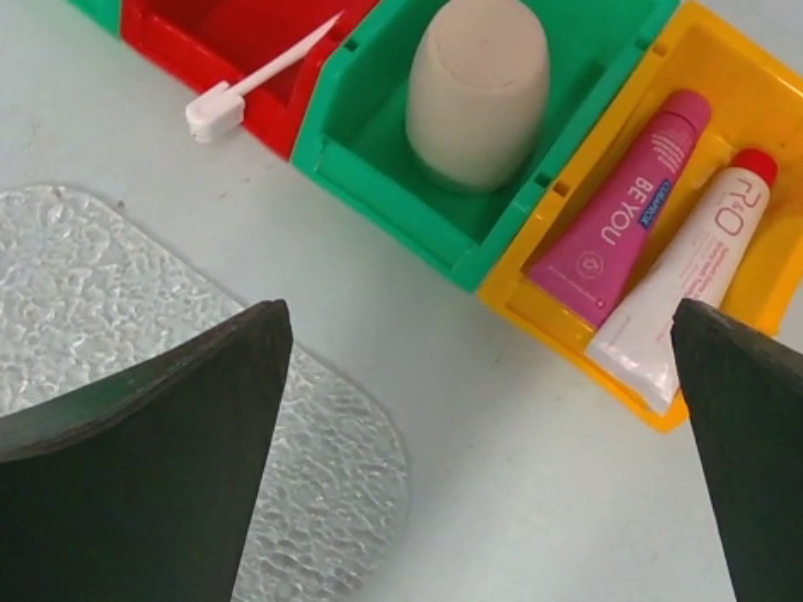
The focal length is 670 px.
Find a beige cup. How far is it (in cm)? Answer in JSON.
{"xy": [479, 81], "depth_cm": 28.7}
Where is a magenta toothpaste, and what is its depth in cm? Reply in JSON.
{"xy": [585, 268], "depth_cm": 33.1}
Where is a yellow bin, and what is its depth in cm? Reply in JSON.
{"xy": [768, 108], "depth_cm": 34.9}
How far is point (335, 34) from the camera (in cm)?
32.1
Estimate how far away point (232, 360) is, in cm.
11.7
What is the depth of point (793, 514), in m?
0.093
